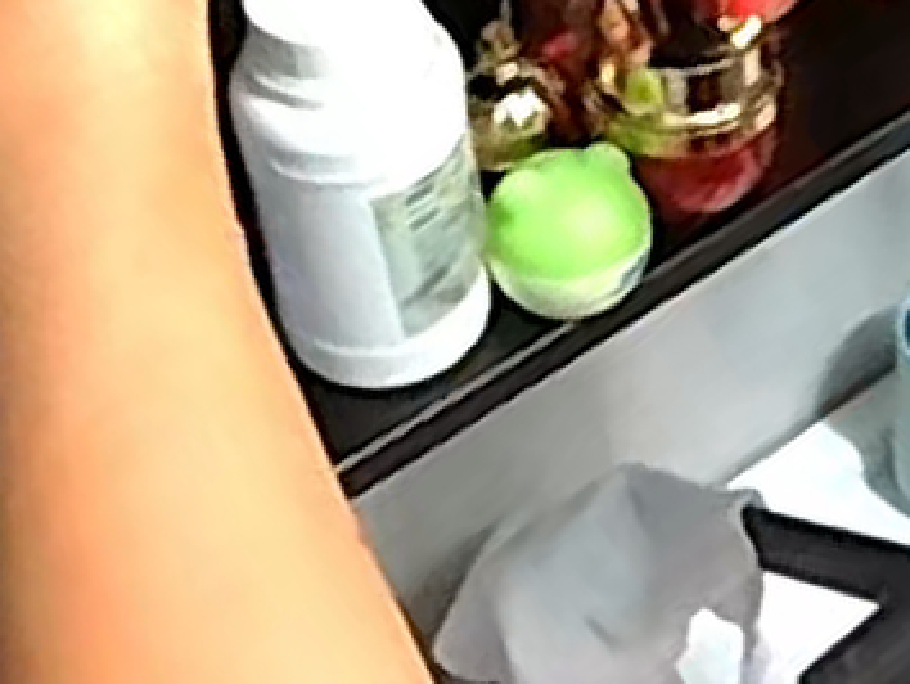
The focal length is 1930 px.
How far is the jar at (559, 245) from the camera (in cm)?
56.0
